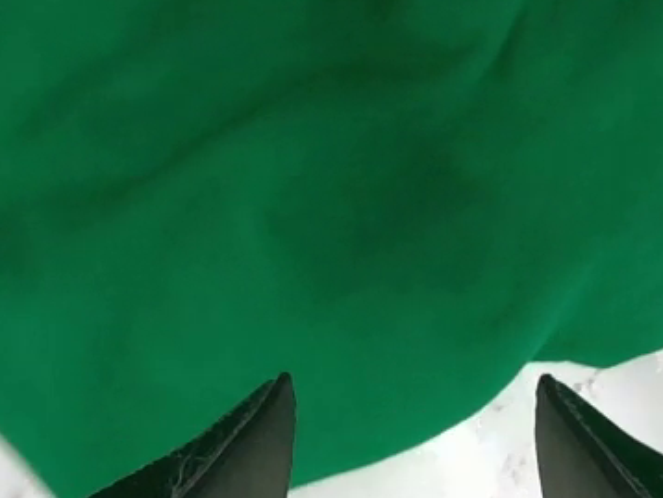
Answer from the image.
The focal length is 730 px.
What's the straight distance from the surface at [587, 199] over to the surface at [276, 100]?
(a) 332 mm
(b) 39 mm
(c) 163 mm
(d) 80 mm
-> d
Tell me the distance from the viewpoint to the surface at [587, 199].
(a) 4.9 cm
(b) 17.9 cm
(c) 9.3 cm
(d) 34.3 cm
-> b
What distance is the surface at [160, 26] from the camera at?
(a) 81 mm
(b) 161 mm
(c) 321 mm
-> b
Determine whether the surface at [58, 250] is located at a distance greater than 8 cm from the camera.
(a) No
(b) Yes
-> b
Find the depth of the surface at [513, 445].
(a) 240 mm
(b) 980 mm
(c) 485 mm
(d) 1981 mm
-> a
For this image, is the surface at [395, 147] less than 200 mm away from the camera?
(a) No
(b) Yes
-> b
